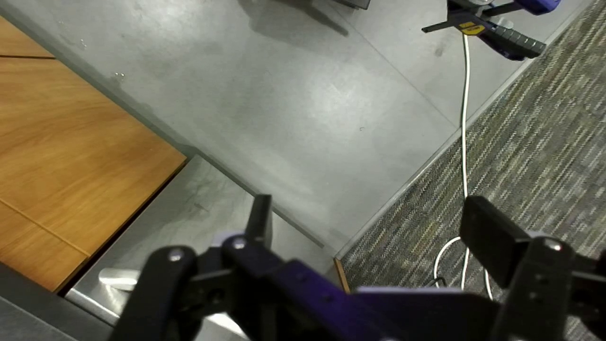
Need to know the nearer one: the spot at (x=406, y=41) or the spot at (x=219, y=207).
spot at (x=219, y=207)
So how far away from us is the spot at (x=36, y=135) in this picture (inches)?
25
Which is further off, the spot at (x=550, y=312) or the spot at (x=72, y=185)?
spot at (x=72, y=185)
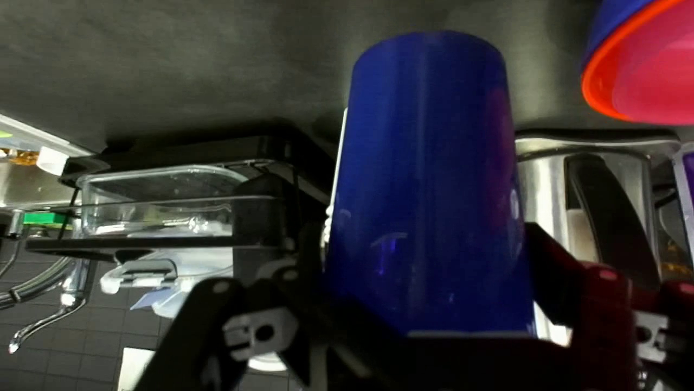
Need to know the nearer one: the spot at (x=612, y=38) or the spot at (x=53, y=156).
spot at (x=612, y=38)
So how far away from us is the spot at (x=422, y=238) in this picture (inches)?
5
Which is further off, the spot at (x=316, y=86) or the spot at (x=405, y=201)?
spot at (x=316, y=86)
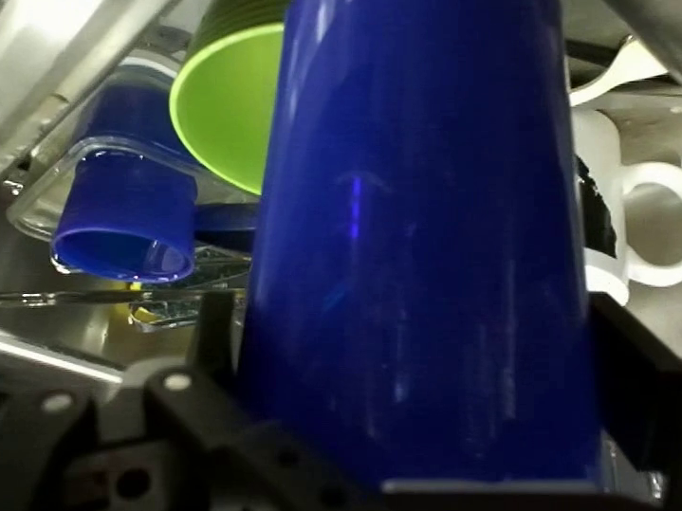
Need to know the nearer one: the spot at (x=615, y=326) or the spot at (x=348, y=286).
spot at (x=348, y=286)
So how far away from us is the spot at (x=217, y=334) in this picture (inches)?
5
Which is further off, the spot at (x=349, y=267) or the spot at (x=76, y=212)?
spot at (x=76, y=212)
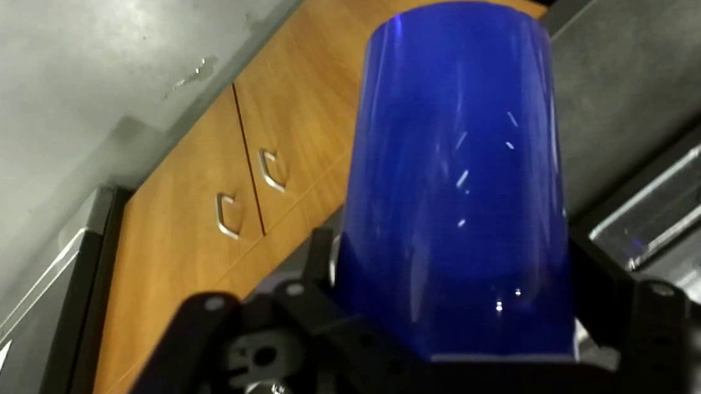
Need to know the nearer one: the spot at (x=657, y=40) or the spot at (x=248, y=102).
spot at (x=657, y=40)
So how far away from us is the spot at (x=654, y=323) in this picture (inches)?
4
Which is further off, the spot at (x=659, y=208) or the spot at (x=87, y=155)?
spot at (x=87, y=155)
